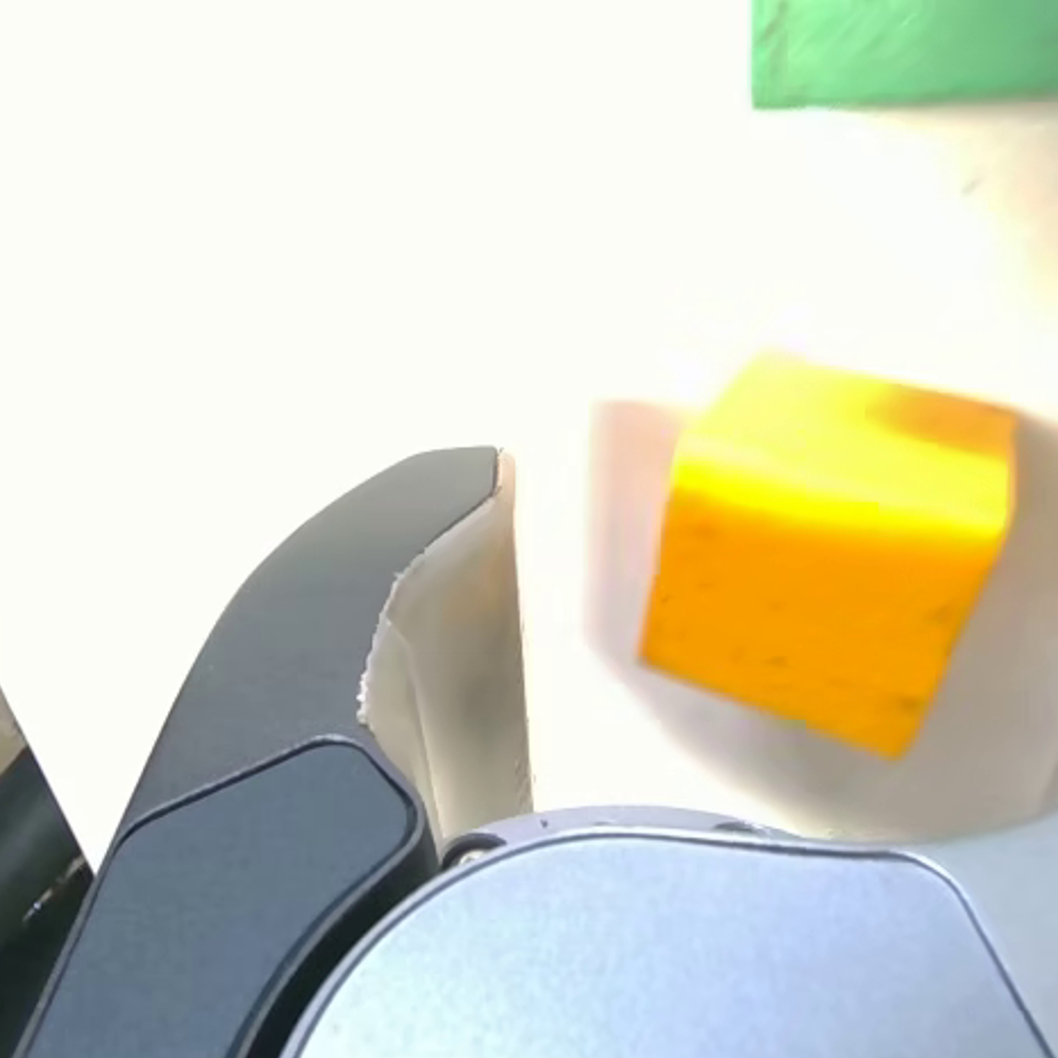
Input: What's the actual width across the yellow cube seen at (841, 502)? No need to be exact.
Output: 4 cm
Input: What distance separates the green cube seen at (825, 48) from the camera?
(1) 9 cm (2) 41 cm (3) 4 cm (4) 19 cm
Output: (1)
